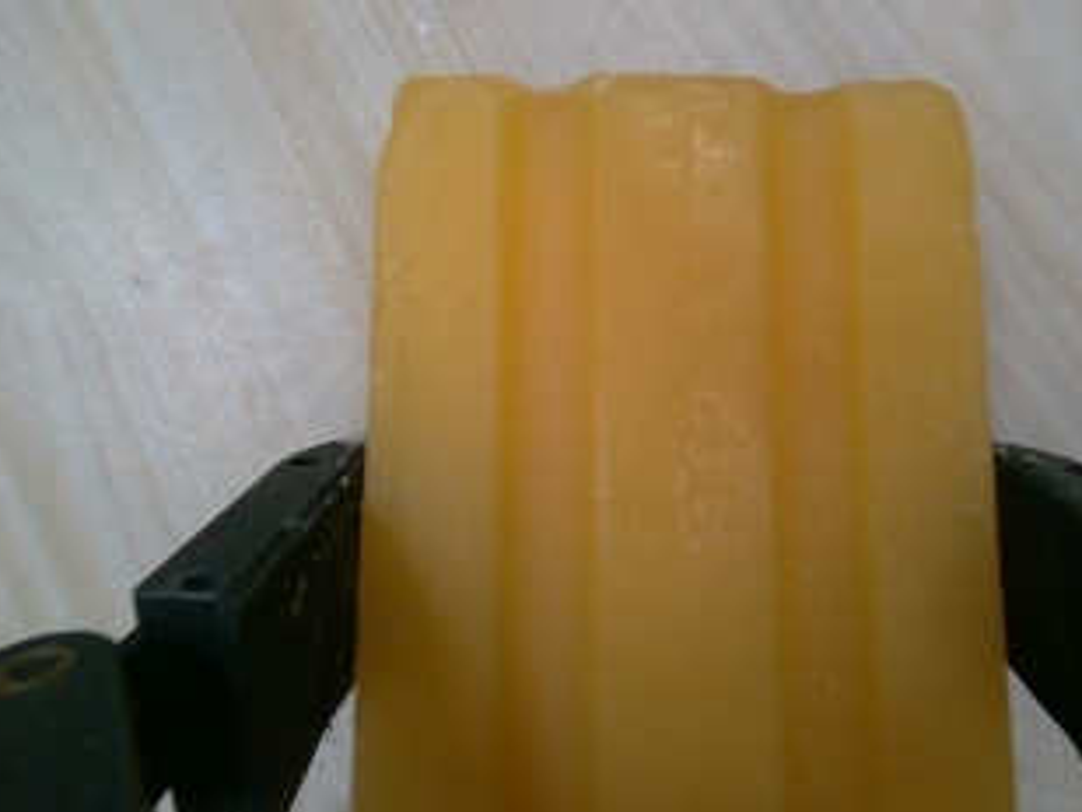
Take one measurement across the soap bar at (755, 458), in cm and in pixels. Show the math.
True size: about 6.3 cm
Opposite edges: (365, 458), (989, 458)
Size in the image = 989 - 365 = 624 px
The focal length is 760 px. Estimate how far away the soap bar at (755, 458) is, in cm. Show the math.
Distance from the camera = focal length * true size / size in the image = 760 * 6.3 / 624 = 7.7 cm
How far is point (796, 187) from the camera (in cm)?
8.0
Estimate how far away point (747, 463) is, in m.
0.075
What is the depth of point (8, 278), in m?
0.116
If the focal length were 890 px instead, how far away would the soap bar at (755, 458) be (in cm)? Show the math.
Distance from the camera = focal length * true size / size in the image = 890 * 6.3 / 624 = 9.0 cm
